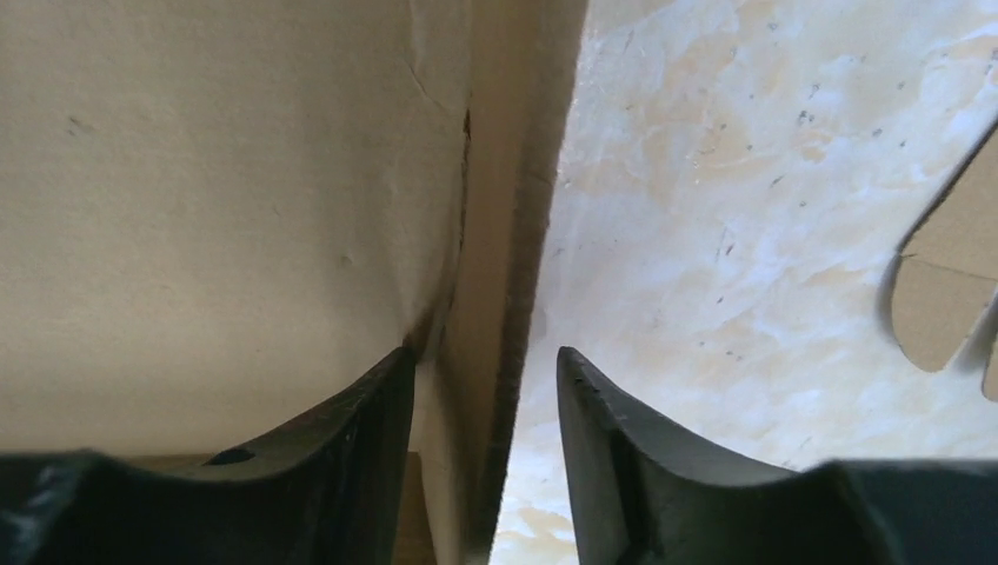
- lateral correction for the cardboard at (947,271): right: 15.4 cm
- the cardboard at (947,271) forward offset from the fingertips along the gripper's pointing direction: 3.1 cm
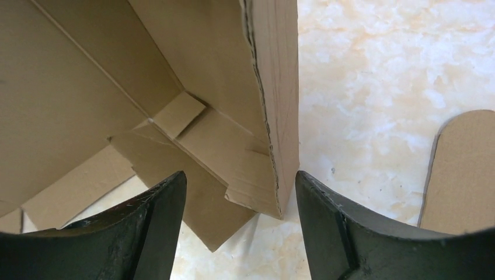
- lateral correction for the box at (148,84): left: 11.0 cm
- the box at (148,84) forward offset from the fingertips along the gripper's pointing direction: 15.6 cm
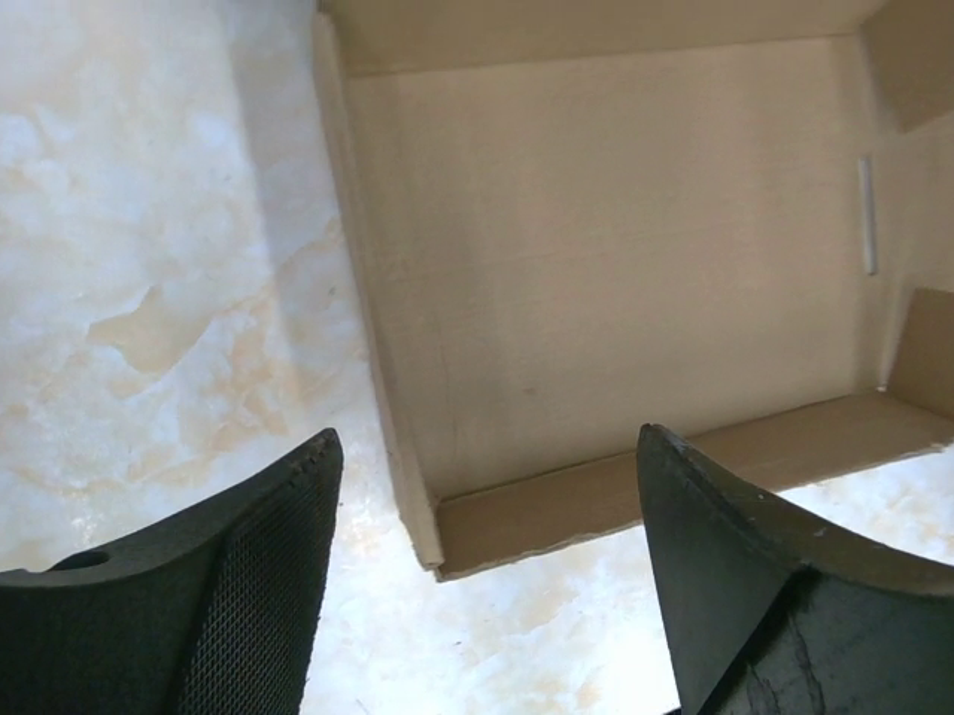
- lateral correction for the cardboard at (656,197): right: 7.4 cm
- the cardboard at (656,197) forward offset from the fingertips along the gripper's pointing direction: 16.3 cm
